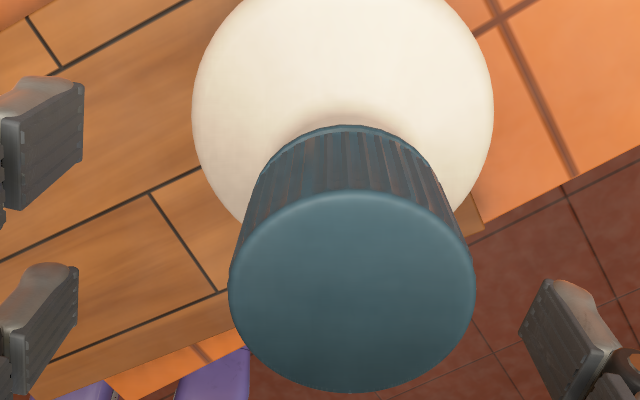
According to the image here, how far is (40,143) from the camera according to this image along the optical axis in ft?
0.37

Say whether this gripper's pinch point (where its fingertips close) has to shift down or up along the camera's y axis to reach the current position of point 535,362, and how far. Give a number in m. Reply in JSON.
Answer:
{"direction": "down", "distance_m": 0.027}

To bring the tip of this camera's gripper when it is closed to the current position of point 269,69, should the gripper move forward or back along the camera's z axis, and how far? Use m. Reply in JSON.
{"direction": "back", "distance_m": 0.026}

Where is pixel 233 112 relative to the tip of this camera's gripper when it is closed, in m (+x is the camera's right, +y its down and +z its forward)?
(-0.019, -0.039, -0.020)

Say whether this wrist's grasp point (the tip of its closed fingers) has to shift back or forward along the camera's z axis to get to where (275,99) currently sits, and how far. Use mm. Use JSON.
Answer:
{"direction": "back", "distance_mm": 29}

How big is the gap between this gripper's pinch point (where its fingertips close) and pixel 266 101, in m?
0.05

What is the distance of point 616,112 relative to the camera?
31.2 cm

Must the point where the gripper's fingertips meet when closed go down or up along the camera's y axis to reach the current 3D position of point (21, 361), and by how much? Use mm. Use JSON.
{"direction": "down", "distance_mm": 22}

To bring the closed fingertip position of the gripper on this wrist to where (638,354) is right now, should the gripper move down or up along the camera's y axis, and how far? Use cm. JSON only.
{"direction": "down", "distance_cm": 1.9}

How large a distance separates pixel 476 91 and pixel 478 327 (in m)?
1.48

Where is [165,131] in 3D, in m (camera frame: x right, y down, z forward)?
(-0.086, -0.038, 0.303)

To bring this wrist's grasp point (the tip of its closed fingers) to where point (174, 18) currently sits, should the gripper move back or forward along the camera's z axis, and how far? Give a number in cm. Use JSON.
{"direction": "forward", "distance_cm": 12.3}

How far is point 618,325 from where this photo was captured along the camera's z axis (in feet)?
4.93

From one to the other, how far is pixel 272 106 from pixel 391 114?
0.03m

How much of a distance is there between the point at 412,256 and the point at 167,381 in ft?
1.24

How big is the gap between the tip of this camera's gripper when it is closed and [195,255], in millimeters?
201

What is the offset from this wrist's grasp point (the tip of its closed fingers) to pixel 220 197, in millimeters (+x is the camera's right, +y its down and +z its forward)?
(-27, -18, 2)

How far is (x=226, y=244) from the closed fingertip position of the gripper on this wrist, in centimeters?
19.0

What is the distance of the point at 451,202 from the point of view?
149 mm

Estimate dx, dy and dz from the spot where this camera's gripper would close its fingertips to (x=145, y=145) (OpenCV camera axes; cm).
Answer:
(-9.6, -4.8, 15.4)
